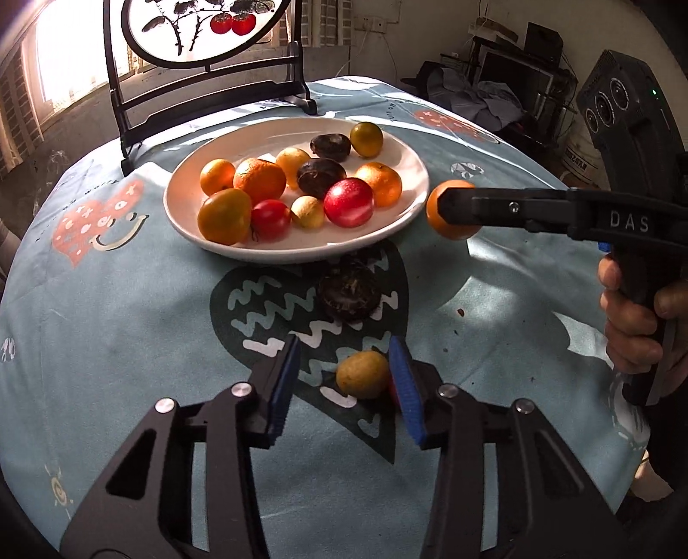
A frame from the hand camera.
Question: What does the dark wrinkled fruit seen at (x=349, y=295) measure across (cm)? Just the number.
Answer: 3.8

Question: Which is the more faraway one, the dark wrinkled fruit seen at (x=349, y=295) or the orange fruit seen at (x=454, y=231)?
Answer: dark wrinkled fruit

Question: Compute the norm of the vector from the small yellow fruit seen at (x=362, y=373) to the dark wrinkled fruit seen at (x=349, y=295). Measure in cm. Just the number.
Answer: 5.1

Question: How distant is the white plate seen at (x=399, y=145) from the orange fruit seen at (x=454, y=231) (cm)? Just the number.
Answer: 19.0

